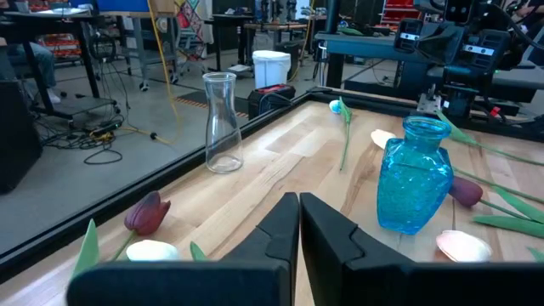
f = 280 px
1. If this photo were rotated 360 degrees, which side would the blue vase be on, left or right?
right
2. If a pan meant to centre the blue vase went the wrong way, which edge of the view would the blue vase drift toward, right or left?
right
3. Which of the blue vase or the green leaf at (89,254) survives longer if the picture is cropped upward from its bottom?
the blue vase
4. If a vertical line through the gripper splits the frame and I delete the piece lacking the green leaf, is it the left or right piece that gets deleted?
right
